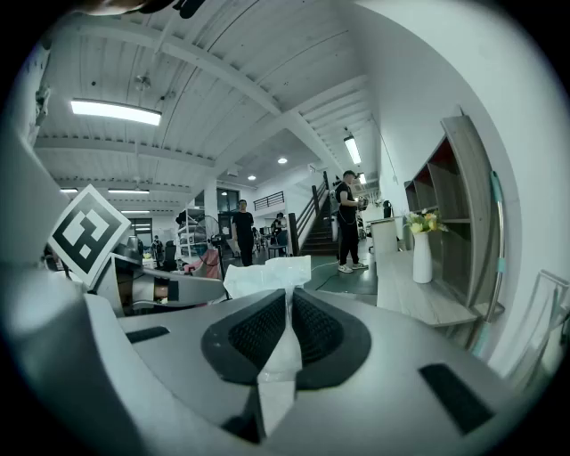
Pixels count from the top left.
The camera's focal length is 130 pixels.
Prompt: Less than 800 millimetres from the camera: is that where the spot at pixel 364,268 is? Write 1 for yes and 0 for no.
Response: 0

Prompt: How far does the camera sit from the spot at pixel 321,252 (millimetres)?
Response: I'd say 3570 millimetres.

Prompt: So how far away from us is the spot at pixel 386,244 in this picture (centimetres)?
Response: It's roughly 138.9 centimetres from the lens.

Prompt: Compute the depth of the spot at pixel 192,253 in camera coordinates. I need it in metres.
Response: I'd say 2.936 metres.

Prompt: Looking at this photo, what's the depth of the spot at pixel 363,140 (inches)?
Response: Its depth is about 98.4 inches.

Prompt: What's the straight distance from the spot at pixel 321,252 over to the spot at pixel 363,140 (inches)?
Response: Roughly 116.9 inches in a straight line.

